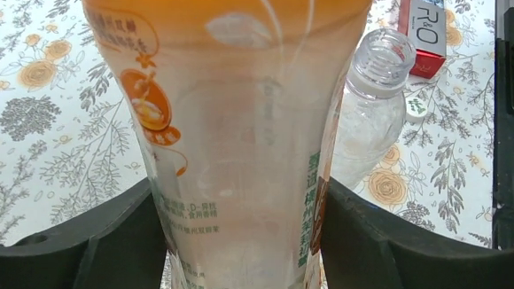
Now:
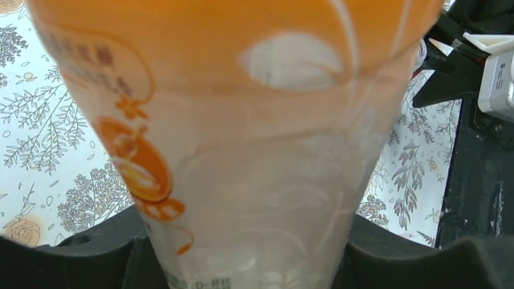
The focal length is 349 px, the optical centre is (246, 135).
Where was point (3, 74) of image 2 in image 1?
[43, 141]
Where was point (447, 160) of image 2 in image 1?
[490, 152]
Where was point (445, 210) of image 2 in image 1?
[497, 206]
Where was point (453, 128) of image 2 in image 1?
[490, 118]
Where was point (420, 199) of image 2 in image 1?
[466, 198]
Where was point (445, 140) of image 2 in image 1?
[483, 132]
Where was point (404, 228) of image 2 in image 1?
[453, 231]
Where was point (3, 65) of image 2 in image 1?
[41, 132]
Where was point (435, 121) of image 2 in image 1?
[468, 113]
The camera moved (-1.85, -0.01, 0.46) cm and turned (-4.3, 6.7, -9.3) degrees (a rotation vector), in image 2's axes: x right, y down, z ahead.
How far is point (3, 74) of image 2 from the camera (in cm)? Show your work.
Match in image 1: (43, 141)
Lens distortion: small
Without the rotation = (43, 141) rotated by (4.3, -6.7, 9.3) degrees = (-13, 75)
Parallax in x = -13 - 3 = -16 px
Pixels from centre = -13 - 246 = -259 px
Depth = (focal length * move right - pixels from centre * move ahead) / parallax = (349 * (-1.85) - (-259) * 0.46) / (-16) = (-645.65 - (-119.14)) / (-16) = -526.51 / (-16) = 32.9 cm
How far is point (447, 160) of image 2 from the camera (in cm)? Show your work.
Match in image 1: (490, 152)
Lens distortion: small
Without the rotation = (490, 152) rotated by (4.3, -6.7, 9.3) degrees = (429, 159)
Parallax in x = 429 - 447 = -18 px
Pixels from centre = 429 - 246 = 183 px
Depth = (focal length * move right - pixels from centre * move ahead) / parallax = (349 * (-1.85) - 183 * 0.46) / (-18) = (-645.65 - 84.18) / (-18) = -729.83 / (-18) = 40.5 cm
